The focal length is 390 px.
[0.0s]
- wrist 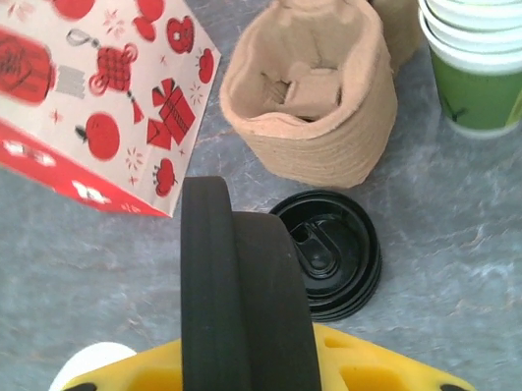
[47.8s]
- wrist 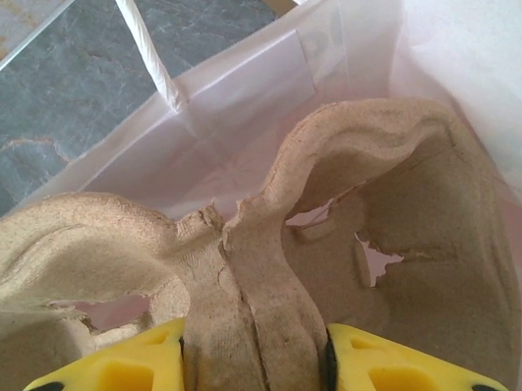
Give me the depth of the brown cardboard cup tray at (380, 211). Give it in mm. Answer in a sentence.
It's 141mm away.
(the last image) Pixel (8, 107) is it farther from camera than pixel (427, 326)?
Yes.
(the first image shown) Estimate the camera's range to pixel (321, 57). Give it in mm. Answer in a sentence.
Its depth is about 283mm.
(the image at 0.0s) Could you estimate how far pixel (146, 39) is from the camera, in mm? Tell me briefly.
Close to 355mm.
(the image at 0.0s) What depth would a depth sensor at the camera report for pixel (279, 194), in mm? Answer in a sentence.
That's 358mm.
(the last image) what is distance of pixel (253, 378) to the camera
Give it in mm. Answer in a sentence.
I'd estimate 71mm.
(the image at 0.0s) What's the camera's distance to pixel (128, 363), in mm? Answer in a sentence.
It's about 71mm away.
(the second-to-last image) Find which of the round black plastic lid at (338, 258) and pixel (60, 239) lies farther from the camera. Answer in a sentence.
It would be pixel (60, 239).
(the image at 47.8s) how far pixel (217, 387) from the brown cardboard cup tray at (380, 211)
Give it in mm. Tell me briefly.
Close to 93mm.
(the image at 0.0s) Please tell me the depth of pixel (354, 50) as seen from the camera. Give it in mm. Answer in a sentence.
Its depth is about 233mm.
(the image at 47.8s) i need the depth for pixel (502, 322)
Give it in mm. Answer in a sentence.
It's 126mm away.
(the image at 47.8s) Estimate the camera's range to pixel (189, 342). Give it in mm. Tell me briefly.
76mm from the camera.
